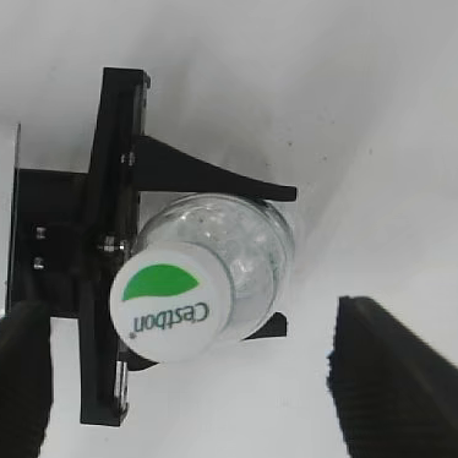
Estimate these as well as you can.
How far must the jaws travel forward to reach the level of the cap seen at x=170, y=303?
About 3.1 centimetres along the axis.
